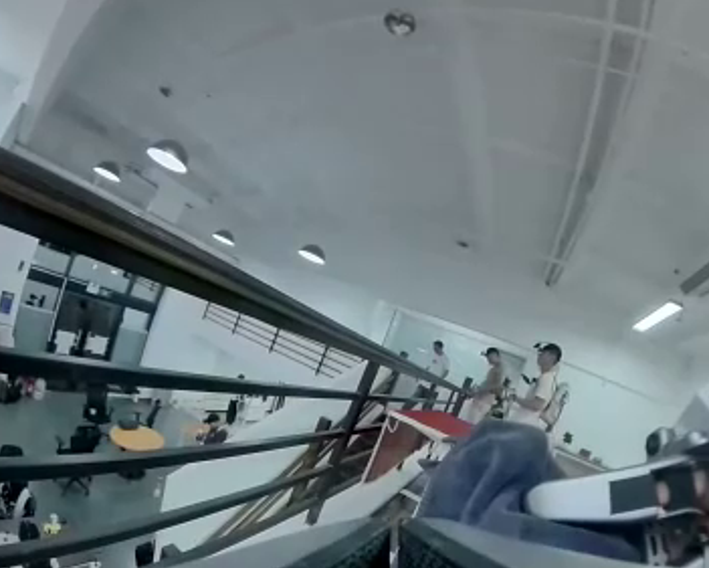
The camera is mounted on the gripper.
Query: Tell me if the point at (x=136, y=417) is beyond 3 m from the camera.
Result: Yes.
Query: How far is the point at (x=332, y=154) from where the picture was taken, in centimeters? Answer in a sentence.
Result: The range from the camera to the point at (x=332, y=154) is 456.9 cm.
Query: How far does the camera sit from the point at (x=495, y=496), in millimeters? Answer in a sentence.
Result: From where the picture was taken, the point at (x=495, y=496) is about 134 mm away.
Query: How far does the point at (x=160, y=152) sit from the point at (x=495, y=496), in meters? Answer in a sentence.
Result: In the real scene, the point at (x=495, y=496) and the point at (x=160, y=152) are separated by 4.512 m, point to point.
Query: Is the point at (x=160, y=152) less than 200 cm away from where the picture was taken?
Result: No.
